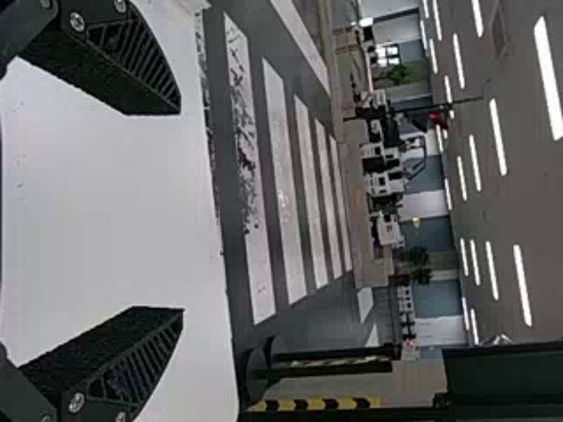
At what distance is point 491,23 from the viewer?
5.350m

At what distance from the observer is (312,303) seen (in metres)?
3.925

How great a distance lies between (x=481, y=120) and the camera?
22.546 ft

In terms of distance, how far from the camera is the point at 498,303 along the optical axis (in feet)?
24.322

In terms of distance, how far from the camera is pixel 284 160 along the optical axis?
3710mm

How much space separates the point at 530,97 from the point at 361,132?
3.005 metres

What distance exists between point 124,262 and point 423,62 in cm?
1481.5

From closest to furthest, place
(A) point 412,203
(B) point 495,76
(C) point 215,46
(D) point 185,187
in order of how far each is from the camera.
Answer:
(D) point 185,187 → (C) point 215,46 → (B) point 495,76 → (A) point 412,203

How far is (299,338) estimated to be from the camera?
3431 millimetres

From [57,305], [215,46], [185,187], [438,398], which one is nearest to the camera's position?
[57,305]

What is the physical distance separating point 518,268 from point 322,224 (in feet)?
11.121

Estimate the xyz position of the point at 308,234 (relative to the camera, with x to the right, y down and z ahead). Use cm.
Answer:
(30.5, 26.0, 417.5)

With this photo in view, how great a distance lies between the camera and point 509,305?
656.9cm

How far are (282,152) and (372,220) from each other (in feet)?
19.731

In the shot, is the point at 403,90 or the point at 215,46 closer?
the point at 215,46

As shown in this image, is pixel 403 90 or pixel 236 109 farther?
pixel 403 90

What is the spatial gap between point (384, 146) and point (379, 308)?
407.8cm

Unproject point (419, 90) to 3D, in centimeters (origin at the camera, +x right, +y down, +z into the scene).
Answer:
(516.4, -451.6, 1380.0)

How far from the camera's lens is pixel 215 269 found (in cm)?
73.4

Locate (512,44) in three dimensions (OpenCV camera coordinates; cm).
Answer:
(297.8, -215.1, 460.8)

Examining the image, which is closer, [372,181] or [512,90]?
[512,90]

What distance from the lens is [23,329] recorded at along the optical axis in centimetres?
39.5

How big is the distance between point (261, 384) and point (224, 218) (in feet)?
3.578
